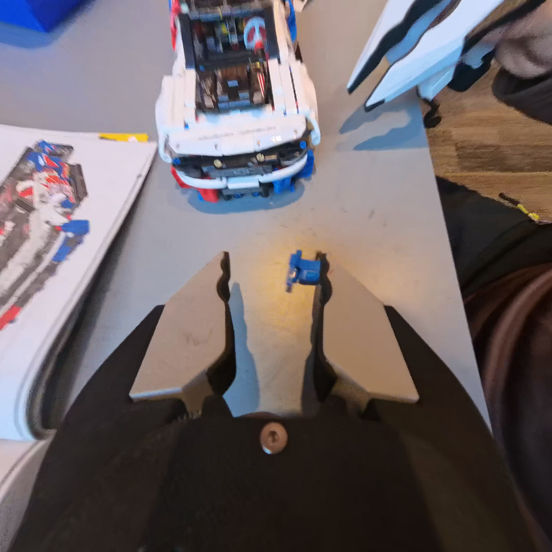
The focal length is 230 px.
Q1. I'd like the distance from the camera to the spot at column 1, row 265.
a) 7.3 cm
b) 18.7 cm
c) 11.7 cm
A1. b

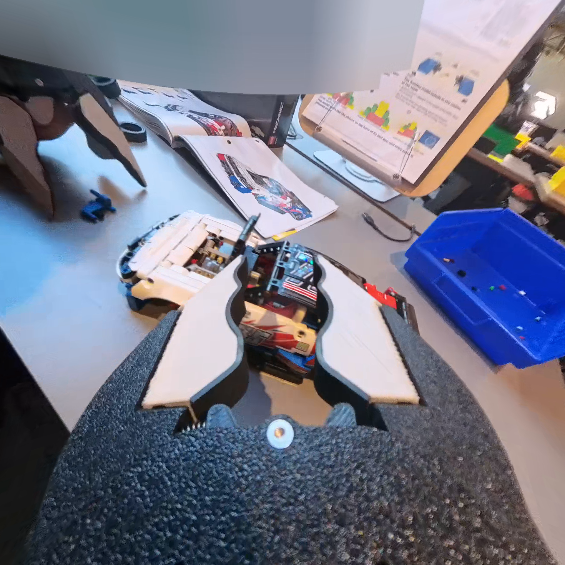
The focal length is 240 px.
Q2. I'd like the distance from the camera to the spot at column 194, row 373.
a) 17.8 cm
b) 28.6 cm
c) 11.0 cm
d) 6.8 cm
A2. d

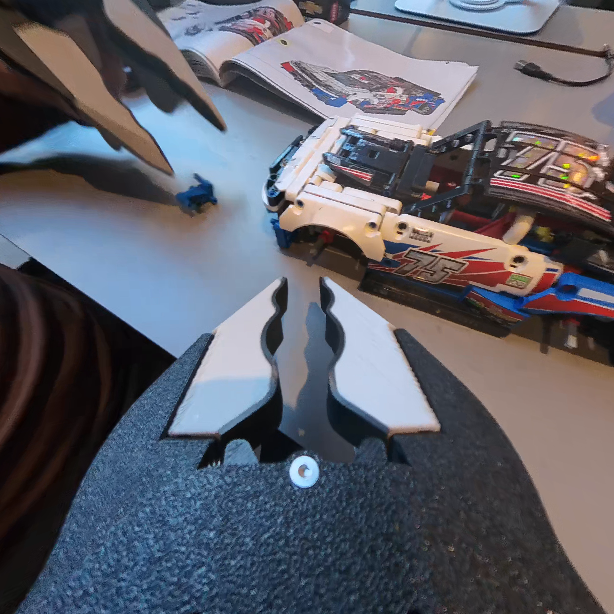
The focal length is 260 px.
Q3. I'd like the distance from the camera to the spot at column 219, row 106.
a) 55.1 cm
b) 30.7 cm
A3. b

